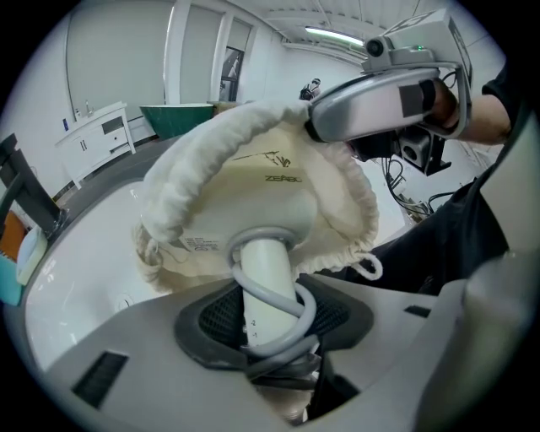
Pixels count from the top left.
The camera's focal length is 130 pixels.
Can you tell how far the spot at pixel (176, 113) is from the camera? (in meters) A rough figure will do. Number only.
1.2
What's the distance from my viewpoint to the spot at pixel (218, 102)? (in meters) A rough figure will do. Number only.
1.8
How far are the spot at pixel (218, 102) and the spot at pixel (176, 113) from each other? (in meters) A rough figure will do. Number only.
0.9
